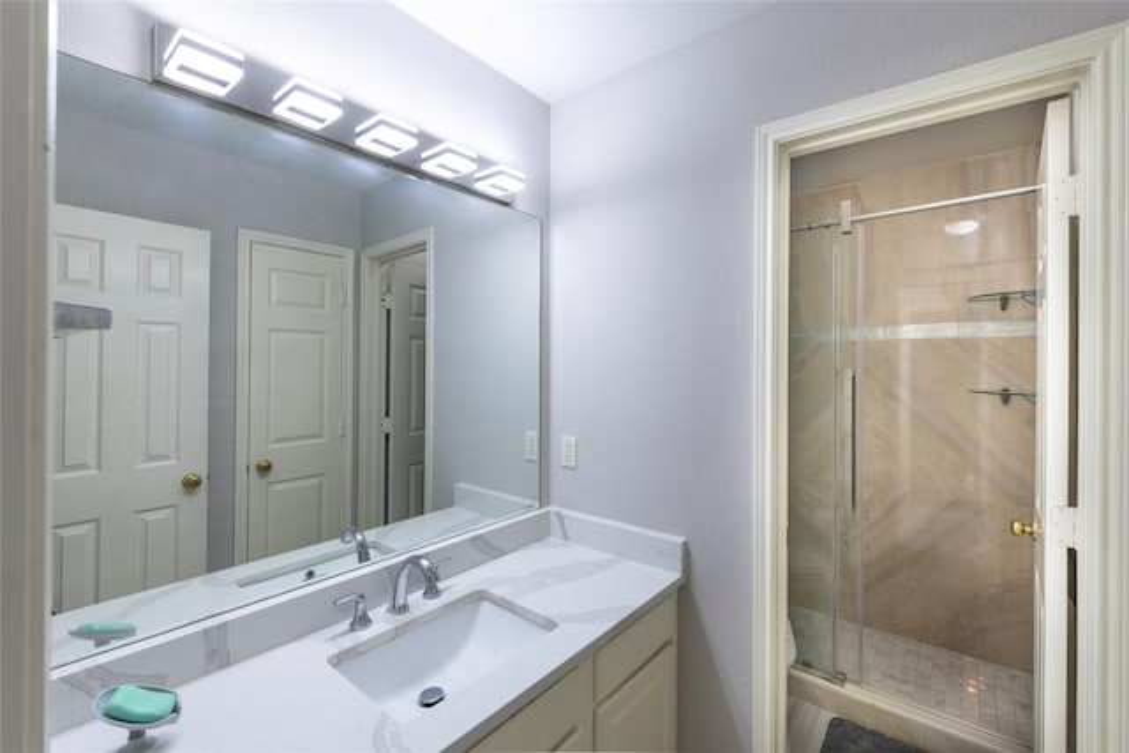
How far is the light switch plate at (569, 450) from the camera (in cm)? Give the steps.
Edge pixels: (568, 435), (568, 469)
Actual size: about 12.3 cm
Apparent size = 469 - 435 = 34 px
Focal length: about 500 px
Distance from the camera = focal length * actual size / apparent size = 500 * 12.3 / 34 = 180.9 cm
